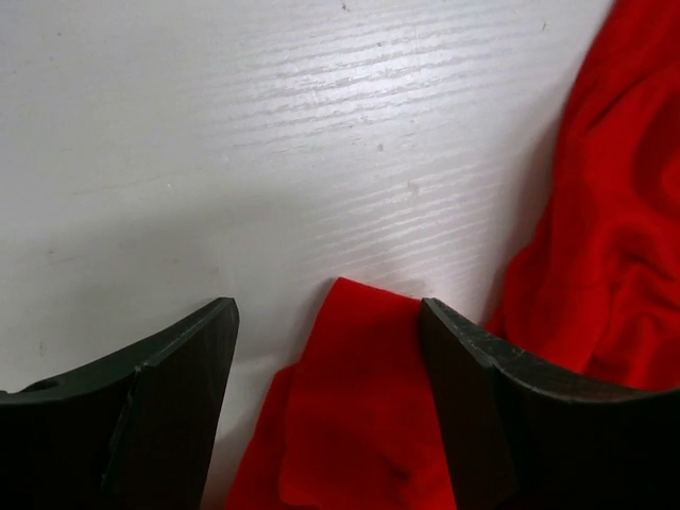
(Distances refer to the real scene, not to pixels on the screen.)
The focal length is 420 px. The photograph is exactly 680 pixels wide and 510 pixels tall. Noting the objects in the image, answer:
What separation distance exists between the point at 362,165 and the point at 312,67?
36 mm

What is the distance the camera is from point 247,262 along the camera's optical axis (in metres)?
0.148

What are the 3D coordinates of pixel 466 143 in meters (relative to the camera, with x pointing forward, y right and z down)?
(0.154, 0.046, -0.044)

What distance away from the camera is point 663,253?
0.552 ft

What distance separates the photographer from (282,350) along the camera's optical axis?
0.158 m

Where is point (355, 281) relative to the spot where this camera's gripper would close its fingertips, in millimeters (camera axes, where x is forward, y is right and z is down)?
(4, 10, -9)

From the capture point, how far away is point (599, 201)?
0.516 ft

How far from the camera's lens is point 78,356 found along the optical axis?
0.473 ft

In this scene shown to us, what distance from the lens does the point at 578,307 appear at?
0.506ft

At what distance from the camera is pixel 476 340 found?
100 mm

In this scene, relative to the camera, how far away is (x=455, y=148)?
0.154 meters

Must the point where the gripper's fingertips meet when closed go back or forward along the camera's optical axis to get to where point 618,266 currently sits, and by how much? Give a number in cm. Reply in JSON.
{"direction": "forward", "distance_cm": 2.2}

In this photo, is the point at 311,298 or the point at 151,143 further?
the point at 311,298

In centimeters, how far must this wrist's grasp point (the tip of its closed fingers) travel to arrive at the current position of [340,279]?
1.1

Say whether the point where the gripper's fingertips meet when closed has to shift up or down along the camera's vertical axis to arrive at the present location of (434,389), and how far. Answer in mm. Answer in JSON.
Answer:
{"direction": "down", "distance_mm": 23}

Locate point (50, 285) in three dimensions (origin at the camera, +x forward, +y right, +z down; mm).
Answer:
(138, -98, 8)

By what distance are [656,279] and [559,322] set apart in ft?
0.190

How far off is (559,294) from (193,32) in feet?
0.510

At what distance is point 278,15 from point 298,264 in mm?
83

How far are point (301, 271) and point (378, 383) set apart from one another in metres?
0.048

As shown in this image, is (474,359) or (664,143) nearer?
(474,359)

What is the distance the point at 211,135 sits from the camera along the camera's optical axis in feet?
0.450

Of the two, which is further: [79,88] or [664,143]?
[664,143]

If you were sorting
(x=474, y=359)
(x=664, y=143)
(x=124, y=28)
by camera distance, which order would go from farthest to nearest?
(x=664, y=143), (x=124, y=28), (x=474, y=359)

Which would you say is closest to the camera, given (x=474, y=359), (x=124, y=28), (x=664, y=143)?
(x=474, y=359)

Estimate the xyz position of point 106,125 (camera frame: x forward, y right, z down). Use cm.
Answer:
(13.1, -7.5, -4.3)
